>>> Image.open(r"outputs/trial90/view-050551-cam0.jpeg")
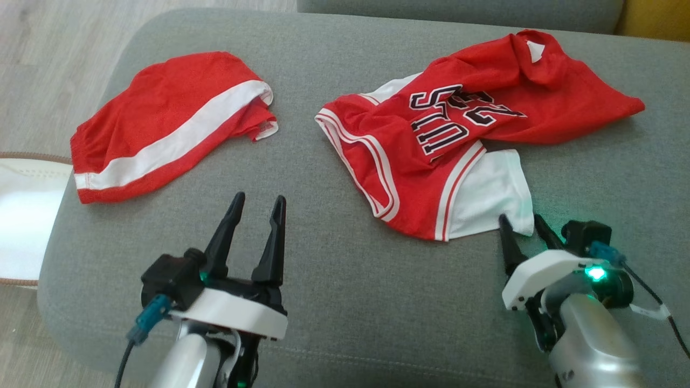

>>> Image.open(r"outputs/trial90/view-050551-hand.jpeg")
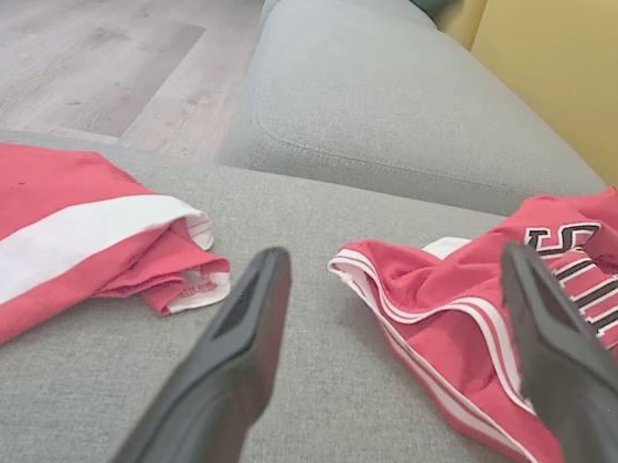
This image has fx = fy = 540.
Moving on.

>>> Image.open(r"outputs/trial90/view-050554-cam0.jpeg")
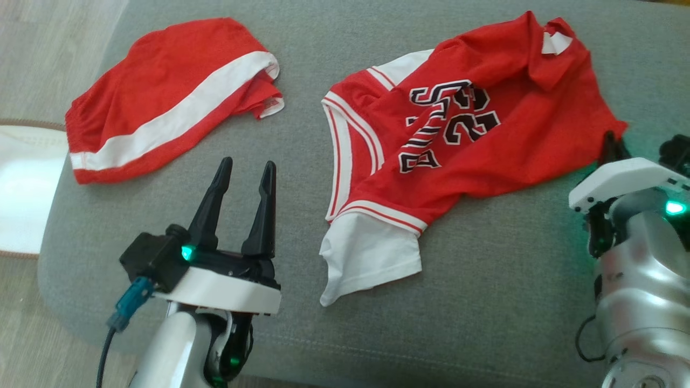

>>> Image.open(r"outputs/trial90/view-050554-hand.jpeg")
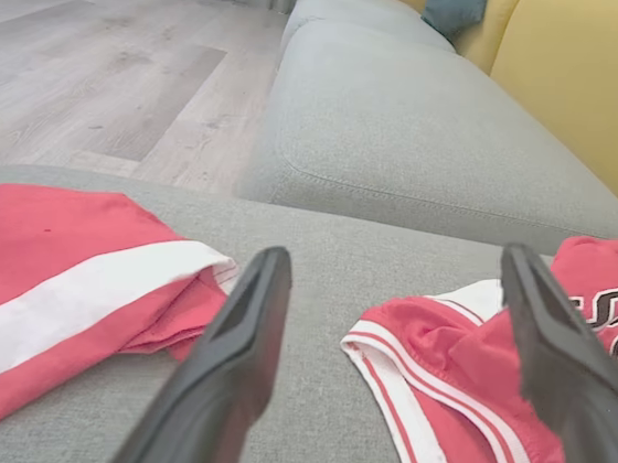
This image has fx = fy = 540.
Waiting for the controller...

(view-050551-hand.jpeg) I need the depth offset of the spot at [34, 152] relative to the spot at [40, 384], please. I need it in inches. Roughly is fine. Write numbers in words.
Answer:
Four inches
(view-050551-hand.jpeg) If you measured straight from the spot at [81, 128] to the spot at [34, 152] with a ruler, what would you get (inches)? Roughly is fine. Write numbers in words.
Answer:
Forty inches
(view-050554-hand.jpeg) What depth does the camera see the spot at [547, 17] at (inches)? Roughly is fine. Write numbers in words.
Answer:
Fifty inches
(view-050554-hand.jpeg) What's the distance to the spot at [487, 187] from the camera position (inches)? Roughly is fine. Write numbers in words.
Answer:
Twenty-six inches
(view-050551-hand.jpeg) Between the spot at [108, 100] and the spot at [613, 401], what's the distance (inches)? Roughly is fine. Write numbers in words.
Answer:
Sixty-one inches
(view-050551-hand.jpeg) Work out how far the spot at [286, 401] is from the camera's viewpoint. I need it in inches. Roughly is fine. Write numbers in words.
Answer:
Ten inches
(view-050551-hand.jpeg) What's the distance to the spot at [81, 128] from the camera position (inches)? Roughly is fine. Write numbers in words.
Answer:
Fifty-one inches
